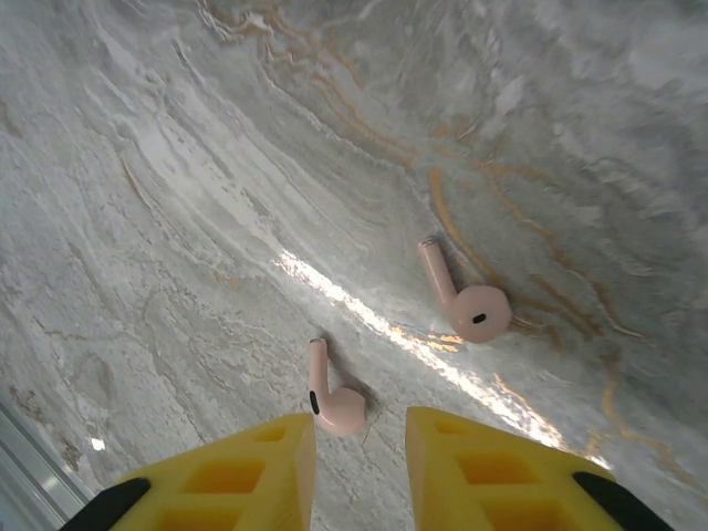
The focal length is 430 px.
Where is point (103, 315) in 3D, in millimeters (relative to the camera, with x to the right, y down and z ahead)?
(-121, 24, 207)

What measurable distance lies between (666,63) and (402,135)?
64 millimetres

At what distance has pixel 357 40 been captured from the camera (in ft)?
0.41

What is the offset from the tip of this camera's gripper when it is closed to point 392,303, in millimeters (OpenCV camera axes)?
(10, -24, 43)

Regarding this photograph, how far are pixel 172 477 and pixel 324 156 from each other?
0.330 ft

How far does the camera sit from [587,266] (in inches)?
4.30

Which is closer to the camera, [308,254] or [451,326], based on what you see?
[451,326]

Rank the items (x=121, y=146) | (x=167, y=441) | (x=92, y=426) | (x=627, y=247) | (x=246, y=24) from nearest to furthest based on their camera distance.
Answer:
(x=627, y=247)
(x=246, y=24)
(x=121, y=146)
(x=167, y=441)
(x=92, y=426)

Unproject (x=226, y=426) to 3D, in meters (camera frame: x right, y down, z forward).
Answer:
(-0.054, 0.067, 0.181)

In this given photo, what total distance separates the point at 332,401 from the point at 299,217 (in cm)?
6.2

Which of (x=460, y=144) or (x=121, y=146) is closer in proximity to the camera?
(x=460, y=144)

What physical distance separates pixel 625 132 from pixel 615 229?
2.3 cm

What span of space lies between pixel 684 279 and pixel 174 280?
17.2 cm

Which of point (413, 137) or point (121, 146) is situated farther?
point (121, 146)

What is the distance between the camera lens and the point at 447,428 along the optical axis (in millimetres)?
81

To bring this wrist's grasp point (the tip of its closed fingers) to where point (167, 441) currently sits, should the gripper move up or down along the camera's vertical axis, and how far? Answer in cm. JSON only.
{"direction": "down", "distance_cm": 4.7}

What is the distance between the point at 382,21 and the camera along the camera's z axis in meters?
0.12

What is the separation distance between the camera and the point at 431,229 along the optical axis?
0.414 feet

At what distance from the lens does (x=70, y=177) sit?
19.9cm

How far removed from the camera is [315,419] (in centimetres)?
15.8

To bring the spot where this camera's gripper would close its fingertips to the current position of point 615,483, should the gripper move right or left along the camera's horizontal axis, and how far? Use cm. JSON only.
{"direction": "right", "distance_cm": 3.5}

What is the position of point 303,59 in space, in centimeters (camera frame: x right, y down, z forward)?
(-1.6, -6.5, 13.5)

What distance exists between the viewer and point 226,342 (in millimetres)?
172

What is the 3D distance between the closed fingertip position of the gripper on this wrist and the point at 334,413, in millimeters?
49

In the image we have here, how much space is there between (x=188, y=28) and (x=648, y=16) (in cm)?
14.1

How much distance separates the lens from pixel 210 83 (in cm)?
15.3

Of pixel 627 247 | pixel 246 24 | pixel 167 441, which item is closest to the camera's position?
pixel 627 247
